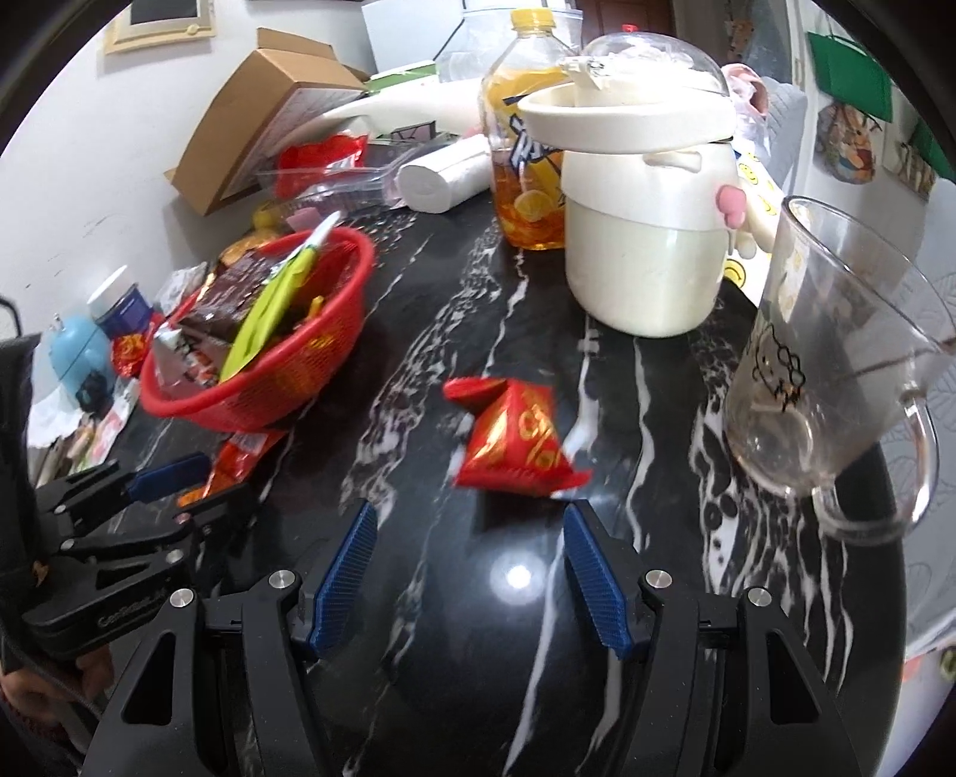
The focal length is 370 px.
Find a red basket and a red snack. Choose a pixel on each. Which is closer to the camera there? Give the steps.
Red basket: pixel (293, 370), depth ≈ 16.6 cm
Red snack: pixel (512, 452), depth ≈ 12.8 cm
Depths: 12.8 < 16.6
Closer to the camera: red snack
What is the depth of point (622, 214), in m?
0.134
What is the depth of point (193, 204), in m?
0.339
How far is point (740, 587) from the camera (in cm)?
10.5
